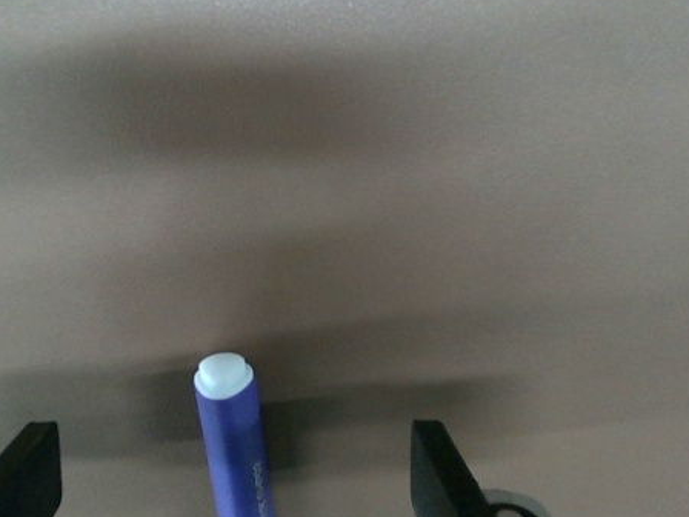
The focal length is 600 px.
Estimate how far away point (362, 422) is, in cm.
16.2
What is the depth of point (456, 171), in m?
0.14
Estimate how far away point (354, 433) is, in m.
0.16
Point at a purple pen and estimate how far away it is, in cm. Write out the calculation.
Location: (239, 465)
Edge pixels: (208, 469), (264, 459)
Span in pixels = √((264 - 208)² + (469 - 459)²) = 57 px
True span ≈ 1.5 cm
Distance = focal length × true span / span in pixels = 600 × 1.5 / 57 = 15.8 cm
